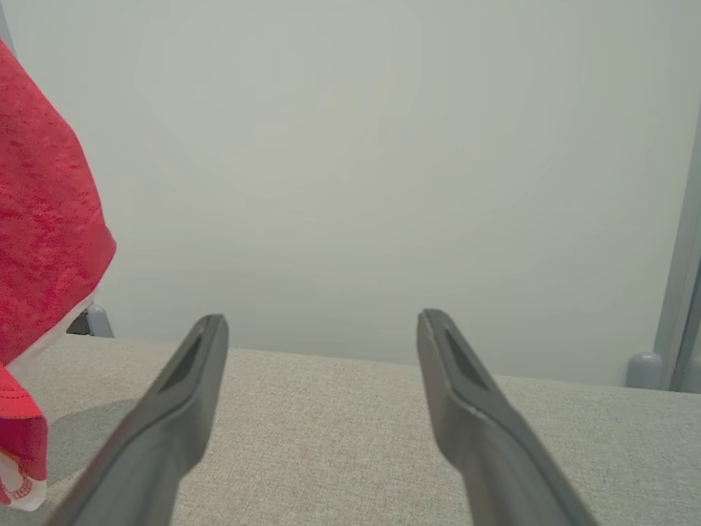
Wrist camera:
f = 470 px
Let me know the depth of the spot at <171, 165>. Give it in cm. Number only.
70.5
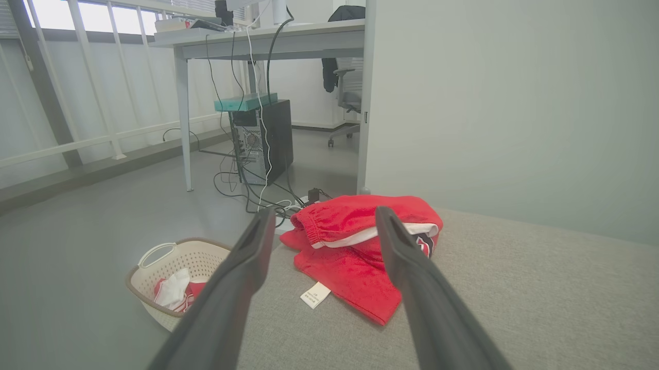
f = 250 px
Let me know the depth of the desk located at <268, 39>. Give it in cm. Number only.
85.1
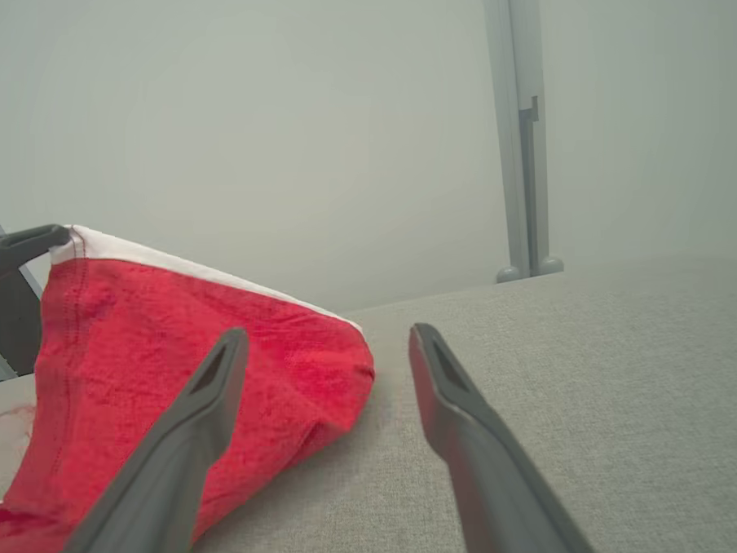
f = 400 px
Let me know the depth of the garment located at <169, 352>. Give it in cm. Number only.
21.1
